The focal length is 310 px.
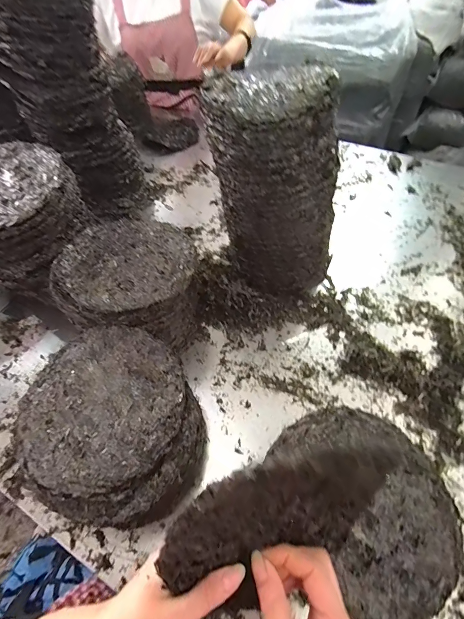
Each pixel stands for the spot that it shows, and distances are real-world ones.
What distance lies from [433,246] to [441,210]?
0.140 metres

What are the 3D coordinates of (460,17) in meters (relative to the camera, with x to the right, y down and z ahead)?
(0.829, -1.059, 1.117)

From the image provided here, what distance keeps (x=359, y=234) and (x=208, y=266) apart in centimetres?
36.2

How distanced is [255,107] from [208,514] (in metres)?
0.444

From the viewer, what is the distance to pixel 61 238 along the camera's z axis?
489 millimetres

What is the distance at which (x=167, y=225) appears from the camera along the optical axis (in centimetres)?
51.3

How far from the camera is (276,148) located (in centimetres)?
41.9

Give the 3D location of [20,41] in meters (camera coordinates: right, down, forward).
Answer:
(-0.387, -0.490, 0.562)

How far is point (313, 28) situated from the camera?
1.324 meters

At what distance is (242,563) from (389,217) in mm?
757

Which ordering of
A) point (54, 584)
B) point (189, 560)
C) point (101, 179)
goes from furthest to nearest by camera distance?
point (101, 179)
point (54, 584)
point (189, 560)

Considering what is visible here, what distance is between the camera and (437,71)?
1.220 meters

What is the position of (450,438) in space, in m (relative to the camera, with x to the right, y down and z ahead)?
(0.313, 0.186, 0.441)

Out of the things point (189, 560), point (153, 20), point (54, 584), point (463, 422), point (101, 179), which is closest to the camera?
point (189, 560)

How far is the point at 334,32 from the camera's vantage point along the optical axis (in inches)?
50.55

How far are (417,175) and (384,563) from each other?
2.887 feet

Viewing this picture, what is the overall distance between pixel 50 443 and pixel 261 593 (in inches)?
10.39

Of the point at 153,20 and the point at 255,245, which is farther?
the point at 153,20

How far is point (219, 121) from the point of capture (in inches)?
16.53

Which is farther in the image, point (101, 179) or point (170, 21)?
point (170, 21)

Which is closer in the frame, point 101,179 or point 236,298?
point 236,298

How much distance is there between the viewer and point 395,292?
0.611m

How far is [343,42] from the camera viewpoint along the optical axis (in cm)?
126.7
